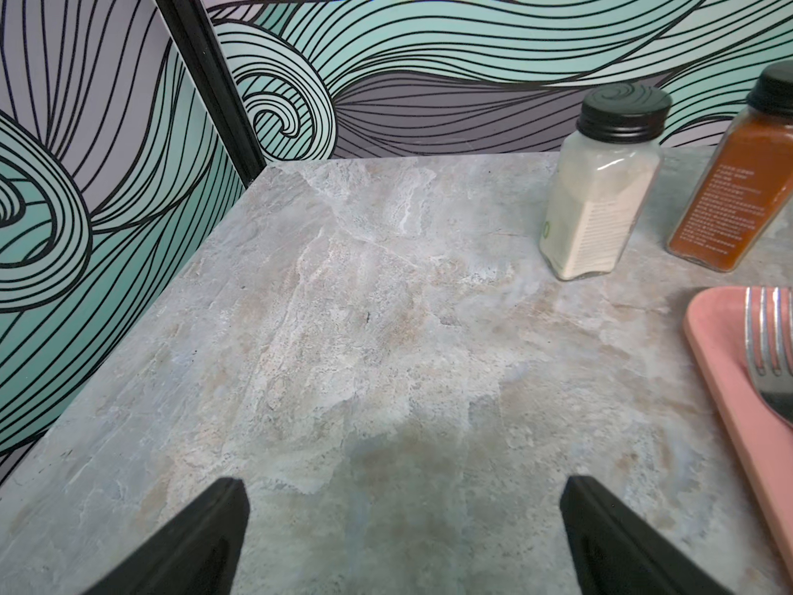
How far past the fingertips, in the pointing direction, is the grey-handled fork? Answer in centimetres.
7.5
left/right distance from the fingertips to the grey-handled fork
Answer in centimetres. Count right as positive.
19.5
